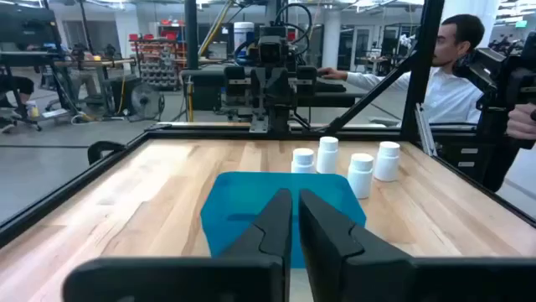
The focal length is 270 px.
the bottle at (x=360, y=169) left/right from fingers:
Right: 14.1 cm.
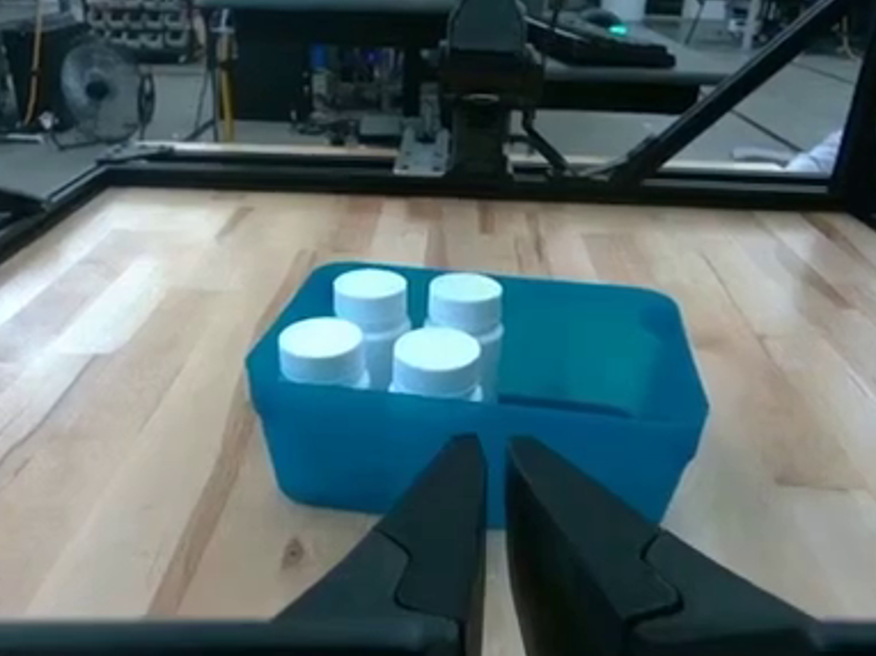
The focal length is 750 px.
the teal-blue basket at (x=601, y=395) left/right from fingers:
Right: 8.7 cm.
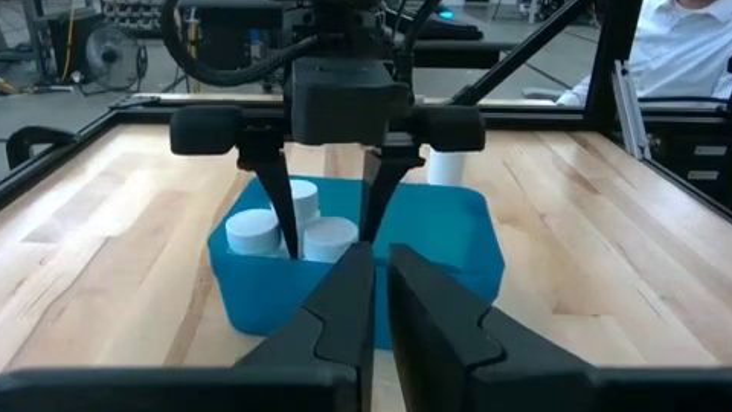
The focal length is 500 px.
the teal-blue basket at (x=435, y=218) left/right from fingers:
Right: 7.2 cm.
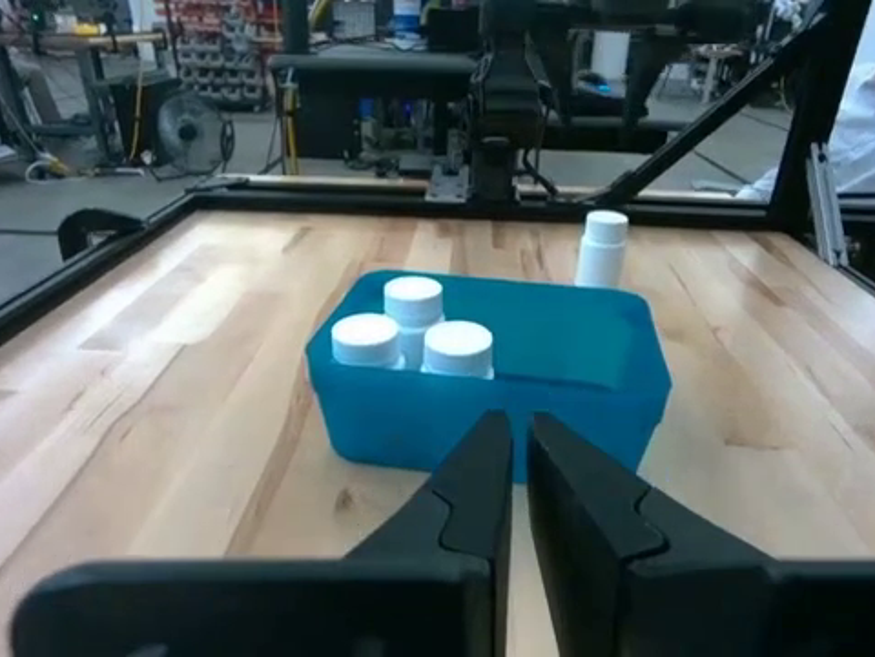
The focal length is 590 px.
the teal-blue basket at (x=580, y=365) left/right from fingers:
Right: 7.0 cm.
